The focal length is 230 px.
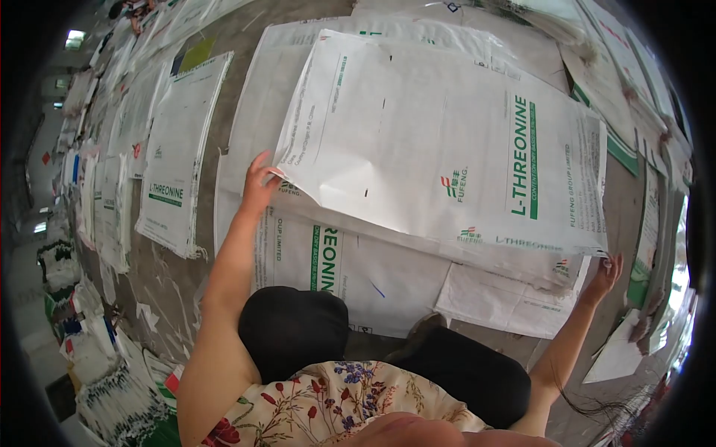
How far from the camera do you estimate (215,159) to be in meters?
0.715

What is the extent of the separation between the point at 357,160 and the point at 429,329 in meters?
0.504

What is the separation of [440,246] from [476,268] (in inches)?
5.65

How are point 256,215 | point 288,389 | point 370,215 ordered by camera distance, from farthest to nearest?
point 370,215 > point 256,215 > point 288,389

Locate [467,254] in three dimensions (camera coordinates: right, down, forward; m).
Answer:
(0.291, 0.047, 0.535)

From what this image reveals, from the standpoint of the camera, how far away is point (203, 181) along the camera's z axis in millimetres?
741

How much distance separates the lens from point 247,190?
47.9cm

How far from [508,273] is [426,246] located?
10.43 inches

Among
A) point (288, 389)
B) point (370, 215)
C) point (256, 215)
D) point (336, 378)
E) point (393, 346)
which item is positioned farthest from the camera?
point (393, 346)

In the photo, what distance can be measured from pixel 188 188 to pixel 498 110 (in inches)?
43.12

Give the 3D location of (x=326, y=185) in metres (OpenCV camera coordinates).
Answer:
(-0.063, -0.118, 0.535)

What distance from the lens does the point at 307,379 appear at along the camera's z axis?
0.800 feet

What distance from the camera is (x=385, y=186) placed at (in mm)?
558

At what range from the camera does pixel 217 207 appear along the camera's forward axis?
0.728m

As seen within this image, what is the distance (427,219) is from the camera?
0.544 metres

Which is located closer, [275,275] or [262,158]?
[262,158]

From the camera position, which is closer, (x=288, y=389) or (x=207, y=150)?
(x=288, y=389)

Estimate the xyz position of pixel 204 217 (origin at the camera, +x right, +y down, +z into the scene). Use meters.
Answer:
(-0.579, -0.072, 0.753)

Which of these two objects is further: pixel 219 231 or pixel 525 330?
pixel 219 231

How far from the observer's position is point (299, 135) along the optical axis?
574mm

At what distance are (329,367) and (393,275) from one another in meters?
0.392

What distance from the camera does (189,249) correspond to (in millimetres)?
752

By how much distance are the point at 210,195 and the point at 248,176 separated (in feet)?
1.258
